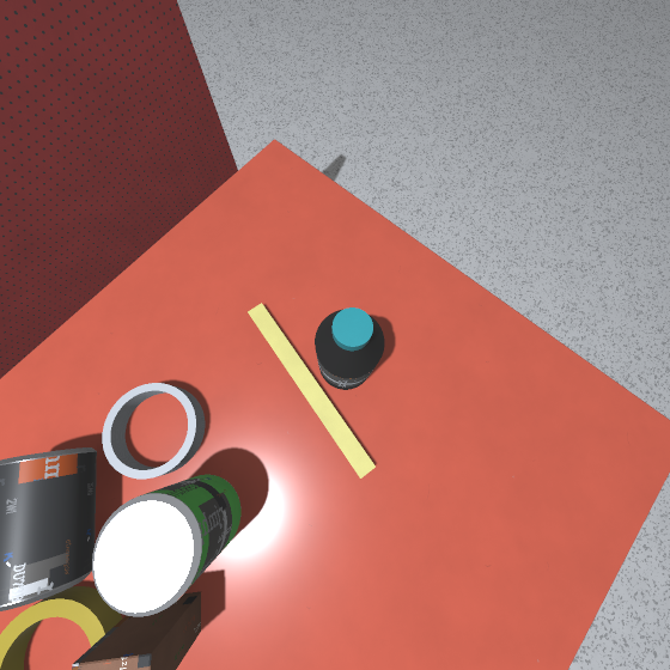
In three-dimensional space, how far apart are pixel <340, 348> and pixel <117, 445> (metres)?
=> 0.257
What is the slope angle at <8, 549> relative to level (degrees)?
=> 7
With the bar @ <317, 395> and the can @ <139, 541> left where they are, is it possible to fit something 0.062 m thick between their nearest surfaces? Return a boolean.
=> True
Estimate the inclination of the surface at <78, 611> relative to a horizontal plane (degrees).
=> 1
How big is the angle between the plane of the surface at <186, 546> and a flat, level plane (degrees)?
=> 0
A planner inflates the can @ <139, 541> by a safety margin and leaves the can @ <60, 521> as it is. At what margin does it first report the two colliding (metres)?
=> 0.052
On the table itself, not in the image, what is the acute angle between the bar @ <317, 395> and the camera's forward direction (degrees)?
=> 37
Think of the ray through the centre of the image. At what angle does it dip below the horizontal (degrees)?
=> 74
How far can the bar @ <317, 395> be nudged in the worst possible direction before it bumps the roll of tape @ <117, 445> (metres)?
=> 0.098
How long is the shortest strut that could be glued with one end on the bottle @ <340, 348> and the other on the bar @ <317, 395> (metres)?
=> 0.009
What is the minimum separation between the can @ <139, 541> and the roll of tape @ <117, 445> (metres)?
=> 0.015
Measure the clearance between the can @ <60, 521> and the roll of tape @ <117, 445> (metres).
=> 0.007
